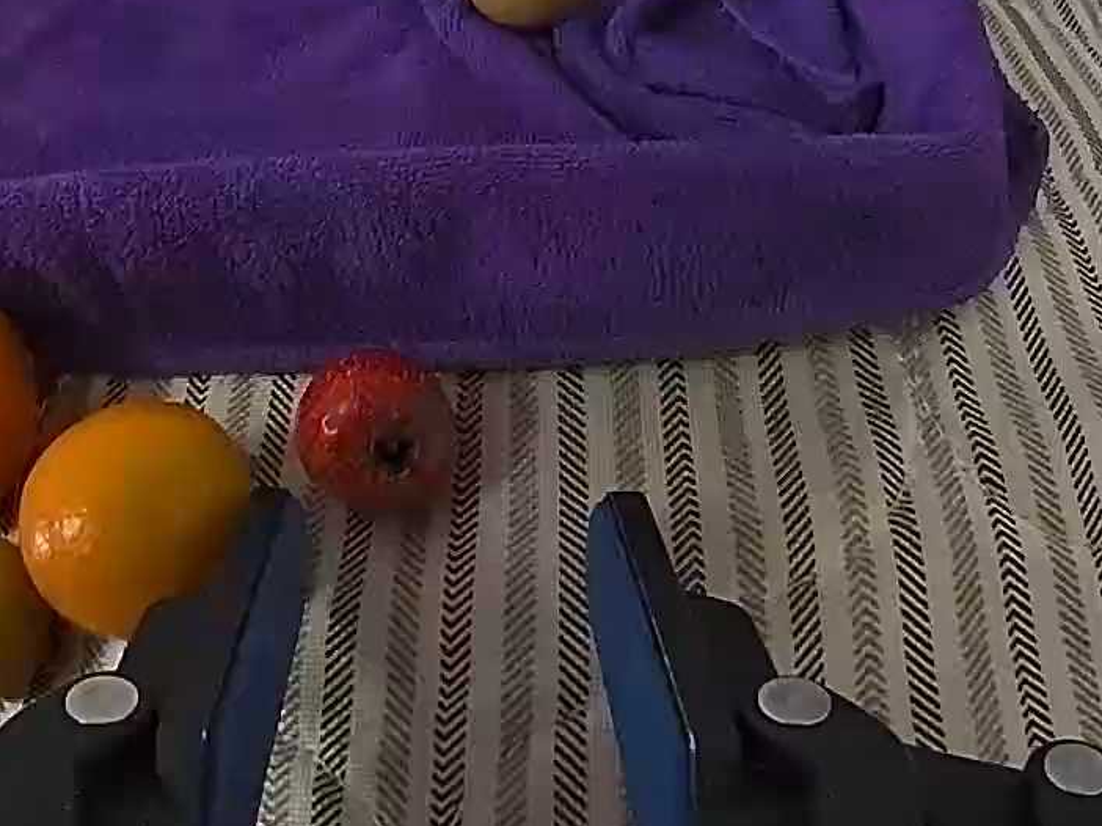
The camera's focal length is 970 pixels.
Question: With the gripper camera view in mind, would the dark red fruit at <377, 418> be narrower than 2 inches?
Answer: Yep.

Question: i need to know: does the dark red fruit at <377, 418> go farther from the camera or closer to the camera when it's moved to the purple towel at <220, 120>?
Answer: Farther.

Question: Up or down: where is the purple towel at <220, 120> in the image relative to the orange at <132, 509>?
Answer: Up.

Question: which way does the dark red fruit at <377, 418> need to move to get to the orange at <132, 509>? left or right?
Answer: Left.

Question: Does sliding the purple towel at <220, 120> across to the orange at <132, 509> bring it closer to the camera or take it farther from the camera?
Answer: Closer.

